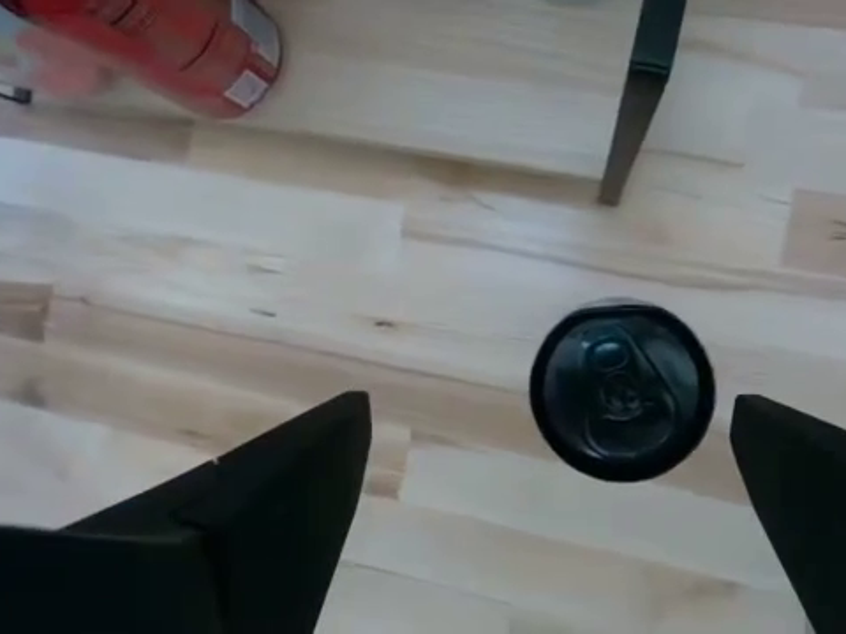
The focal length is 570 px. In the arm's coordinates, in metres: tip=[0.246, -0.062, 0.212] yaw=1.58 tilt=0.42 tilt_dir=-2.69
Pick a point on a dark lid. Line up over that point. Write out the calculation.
Dark lid: at (623, 375)
Spot straight below the gripper: (576, 386)
Offset right in the image ≈ 0.013 m
Offset up in the image ≈ 0.004 m
Image right, in the arm's axes = (cos(yaw), sin(yaw)) = (cos(1.58), sin(1.58)) = (-0.009, 1.000)
Image up, in the arm's axes = (-sin(yaw), cos(yaw)) = (-1.000, -0.009)
Move = offset right · image right + offset up · image up = 0.013 · (-0.009, 1.000) + 0.004 · (-1.000, -0.009) = (-0.004, 0.013) m
Goal = tip + move = (0.246, -0.062) + (-0.004, 0.013) = (0.242, -0.049) m
Distance to move = √((-0.004)² + 0.013²) = 0.014 m
Lined up before moving (within 0.02 m)? 0.014 < 0.02, so yes
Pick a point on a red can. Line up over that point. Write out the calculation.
Red can: at (196, 46)
Spot straight below the gripper: (576, 386)
Offset right in the image ≈ -0.165 m
Offset up in the image ≈ 0.140 m
Image right, in the arm's axes = (cos(yaw), sin(yaw)) = (cos(1.58), sin(1.58)) = (-0.009, 1.000)
Image up, in the arm's axes = (-sin(yaw), cos(yaw)) = (-1.000, -0.009)
Move = offset right · image right + offset up · image up = -0.165 · (-0.009, 1.000) + 0.140 · (-1.000, -0.009) = (-0.139, -0.166) m
Goal = tip + move = (0.246, -0.062) + (-0.139, -0.166) = (0.107, -0.228) m
Distance to move = √((-0.139)² + (-0.166)²) = 0.217 m
Lined up before moving (within 0.02 m)? 0.217 ≥ 0.02, so no
